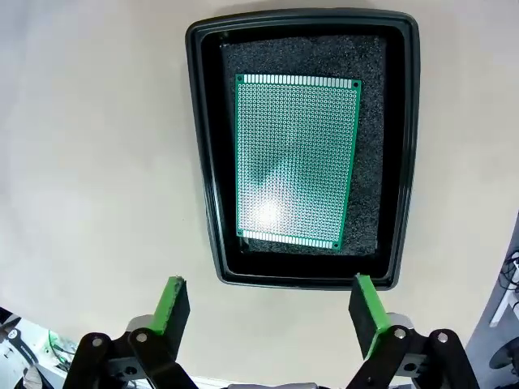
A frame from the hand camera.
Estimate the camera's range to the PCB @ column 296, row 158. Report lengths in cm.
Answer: Approximately 19.5cm
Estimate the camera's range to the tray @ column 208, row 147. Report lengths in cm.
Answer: Approximately 18.9cm
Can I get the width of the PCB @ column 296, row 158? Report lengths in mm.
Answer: Approximately 81mm
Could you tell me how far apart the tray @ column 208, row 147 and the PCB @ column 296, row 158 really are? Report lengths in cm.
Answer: Approximately 5.9cm
